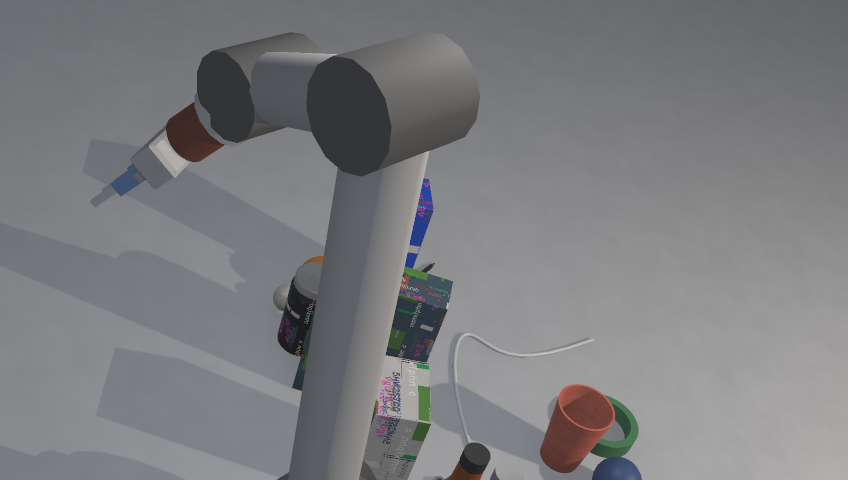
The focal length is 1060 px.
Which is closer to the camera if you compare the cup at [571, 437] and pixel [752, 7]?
The cup at [571, 437]
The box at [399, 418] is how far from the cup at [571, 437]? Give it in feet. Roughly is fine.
1ft
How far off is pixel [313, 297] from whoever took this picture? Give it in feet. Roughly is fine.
5ft
